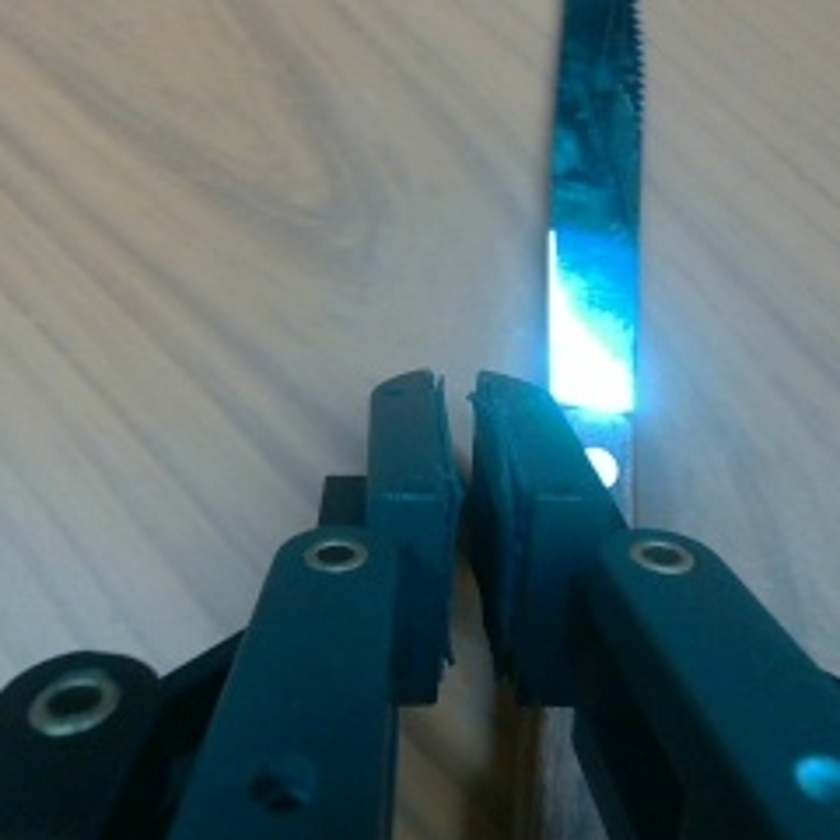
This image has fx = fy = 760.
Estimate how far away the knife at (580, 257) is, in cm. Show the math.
Physical size ≈ 1.3 cm
Opposite edges: (547, 257), (638, 259)
Apparent size = √((638 - 547)² + (259 - 257)²) = 91 px
Distance = focal length × physical size / apparent size = 760 × 1.3 / 91 = 10.9 cm
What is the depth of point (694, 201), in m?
0.127
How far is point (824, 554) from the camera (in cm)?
10.8
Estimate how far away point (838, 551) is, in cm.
10.9
